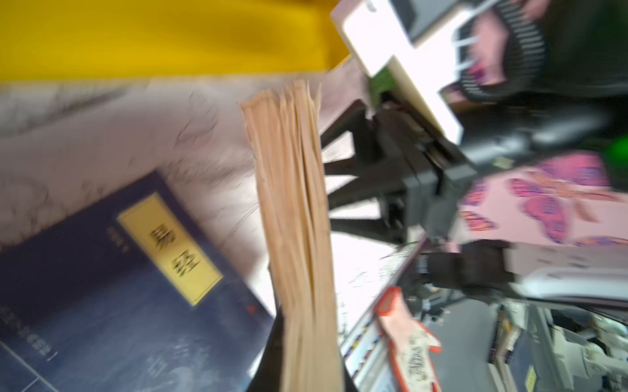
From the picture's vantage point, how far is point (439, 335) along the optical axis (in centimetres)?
44.8

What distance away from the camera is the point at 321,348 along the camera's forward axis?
64 mm

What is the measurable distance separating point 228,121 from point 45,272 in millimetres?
193

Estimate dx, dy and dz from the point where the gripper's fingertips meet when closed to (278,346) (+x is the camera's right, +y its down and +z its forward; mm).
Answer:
(-6, -9, -30)

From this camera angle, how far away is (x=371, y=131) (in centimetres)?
18.4

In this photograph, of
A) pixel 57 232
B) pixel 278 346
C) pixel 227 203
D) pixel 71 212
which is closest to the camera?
pixel 278 346

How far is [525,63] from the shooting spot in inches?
5.21

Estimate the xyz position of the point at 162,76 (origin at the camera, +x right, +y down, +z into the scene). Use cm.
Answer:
(-14.2, -11.0, 22.6)

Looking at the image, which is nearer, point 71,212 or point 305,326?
point 305,326

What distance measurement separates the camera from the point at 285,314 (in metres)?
0.07

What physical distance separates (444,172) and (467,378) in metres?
0.60

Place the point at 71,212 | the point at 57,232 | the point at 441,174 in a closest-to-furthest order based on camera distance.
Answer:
the point at 441,174 < the point at 57,232 < the point at 71,212

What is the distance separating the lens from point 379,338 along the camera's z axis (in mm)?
347

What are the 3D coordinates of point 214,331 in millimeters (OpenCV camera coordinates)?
(-75, 113, 190)

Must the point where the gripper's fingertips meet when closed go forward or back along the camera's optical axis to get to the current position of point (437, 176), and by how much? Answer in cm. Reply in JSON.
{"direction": "forward", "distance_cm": 3.4}

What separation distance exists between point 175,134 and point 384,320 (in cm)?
36.8

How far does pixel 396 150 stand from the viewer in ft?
0.47

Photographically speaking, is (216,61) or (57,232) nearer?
(57,232)

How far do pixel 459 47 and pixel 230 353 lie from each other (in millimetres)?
270

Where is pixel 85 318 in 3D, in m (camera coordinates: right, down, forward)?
(-0.143, 0.079, 0.146)

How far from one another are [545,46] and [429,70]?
0.07 metres

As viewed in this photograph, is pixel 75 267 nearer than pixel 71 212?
Yes

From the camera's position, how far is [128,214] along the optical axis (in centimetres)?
17.3

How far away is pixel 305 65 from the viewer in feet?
1.15

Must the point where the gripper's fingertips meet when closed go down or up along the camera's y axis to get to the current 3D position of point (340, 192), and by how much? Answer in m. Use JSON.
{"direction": "up", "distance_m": 0.050}

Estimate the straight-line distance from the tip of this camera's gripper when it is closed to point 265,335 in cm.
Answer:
14.8

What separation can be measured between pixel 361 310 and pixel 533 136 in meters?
0.29
